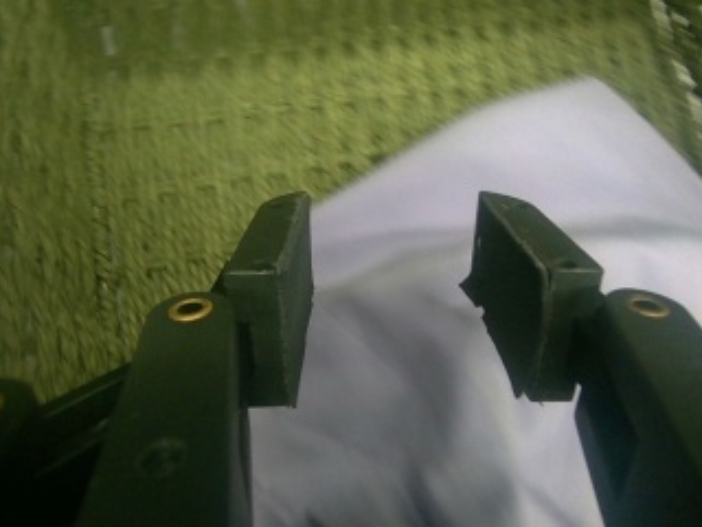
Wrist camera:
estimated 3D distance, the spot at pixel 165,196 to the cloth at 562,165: 15.9 centimetres
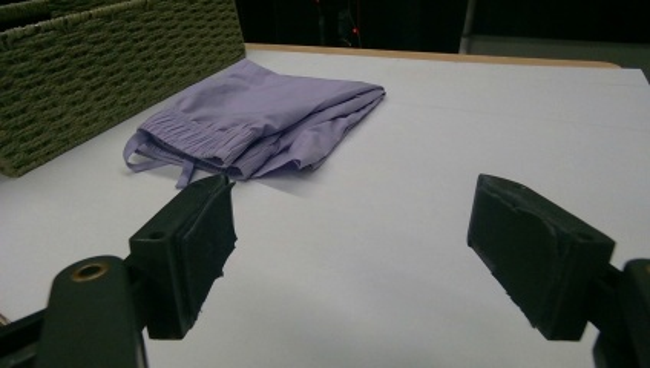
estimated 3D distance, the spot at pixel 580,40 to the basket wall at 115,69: 171.2 centimetres
